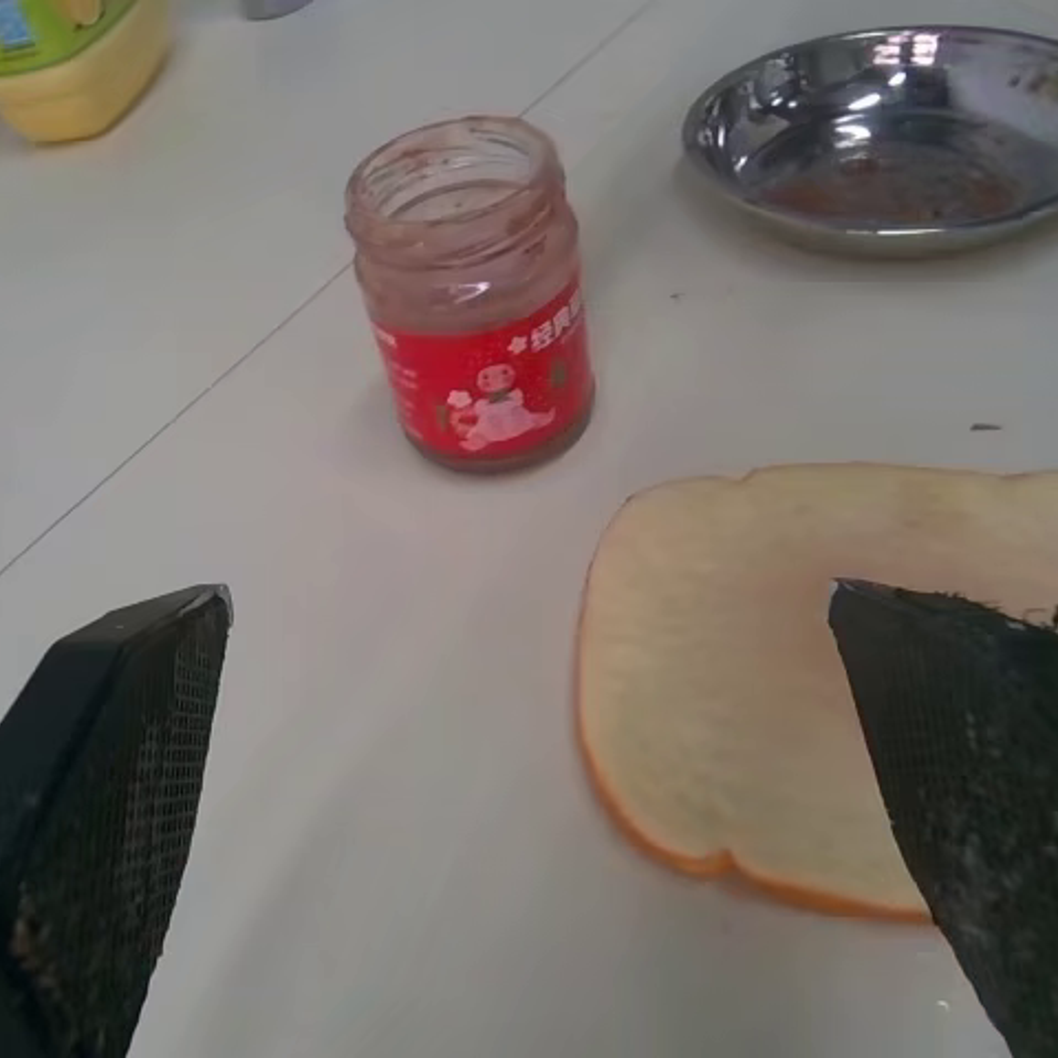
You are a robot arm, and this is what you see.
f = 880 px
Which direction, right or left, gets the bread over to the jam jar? left
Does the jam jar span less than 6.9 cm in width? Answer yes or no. yes
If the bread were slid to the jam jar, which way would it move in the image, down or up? up
